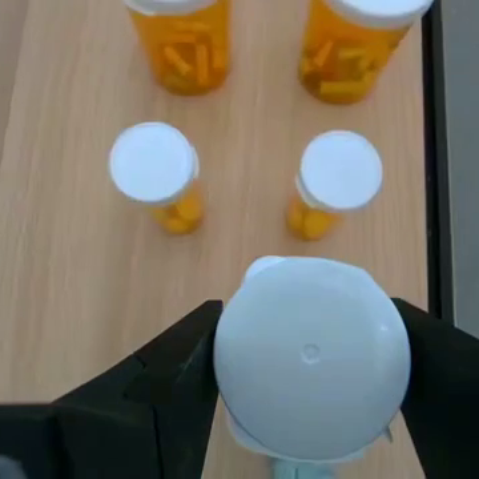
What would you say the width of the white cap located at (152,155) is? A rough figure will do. roughly 3 cm
